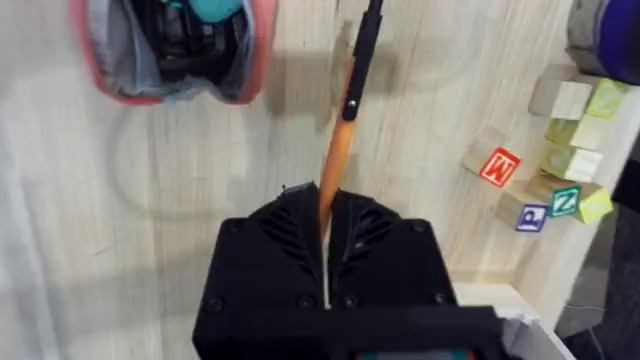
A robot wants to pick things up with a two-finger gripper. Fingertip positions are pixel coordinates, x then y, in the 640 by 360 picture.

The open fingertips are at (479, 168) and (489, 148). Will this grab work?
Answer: No

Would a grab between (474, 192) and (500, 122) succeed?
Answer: Yes

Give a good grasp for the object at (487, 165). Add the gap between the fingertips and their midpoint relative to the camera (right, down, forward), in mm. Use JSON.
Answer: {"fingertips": [[469, 182], [500, 133]], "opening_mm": 51, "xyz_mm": [144, -15, 329]}

